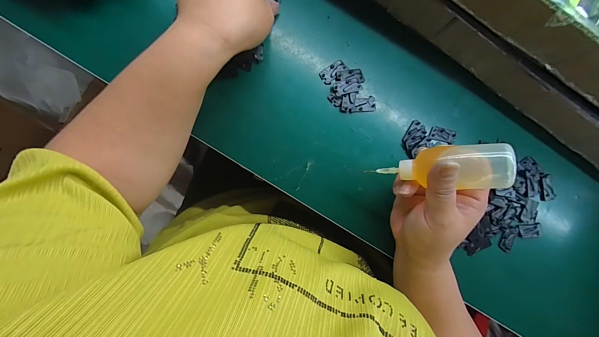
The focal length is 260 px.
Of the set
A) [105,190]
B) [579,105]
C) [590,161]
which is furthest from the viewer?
[590,161]

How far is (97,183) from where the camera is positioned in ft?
0.672

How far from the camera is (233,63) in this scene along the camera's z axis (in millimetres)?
300

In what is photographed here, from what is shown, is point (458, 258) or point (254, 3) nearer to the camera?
point (254, 3)

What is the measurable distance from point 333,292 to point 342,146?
0.568 feet

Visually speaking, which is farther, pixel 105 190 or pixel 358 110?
pixel 358 110

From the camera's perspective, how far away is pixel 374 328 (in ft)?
0.632

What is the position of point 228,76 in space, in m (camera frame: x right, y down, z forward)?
(-0.082, -0.107, 0.302)

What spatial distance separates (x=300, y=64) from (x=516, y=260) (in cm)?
38.7

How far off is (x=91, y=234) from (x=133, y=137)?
0.274ft

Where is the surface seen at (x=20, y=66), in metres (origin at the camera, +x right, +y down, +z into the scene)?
(-0.613, -0.224, 0.570)

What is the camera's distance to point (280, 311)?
17.6 centimetres

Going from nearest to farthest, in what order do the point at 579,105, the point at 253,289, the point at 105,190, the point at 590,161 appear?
the point at 253,289 < the point at 105,190 < the point at 579,105 < the point at 590,161

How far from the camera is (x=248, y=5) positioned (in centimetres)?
22.0

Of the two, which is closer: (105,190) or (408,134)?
(105,190)

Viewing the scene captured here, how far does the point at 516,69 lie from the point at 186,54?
0.352 meters

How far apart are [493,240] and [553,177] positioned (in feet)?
0.388

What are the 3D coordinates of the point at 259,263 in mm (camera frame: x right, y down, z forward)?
(-30, 72, 198)

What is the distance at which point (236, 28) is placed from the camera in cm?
22.0

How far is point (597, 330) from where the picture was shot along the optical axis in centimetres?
38.1

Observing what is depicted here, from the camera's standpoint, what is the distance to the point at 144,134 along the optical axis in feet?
0.720

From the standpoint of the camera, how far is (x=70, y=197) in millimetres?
191
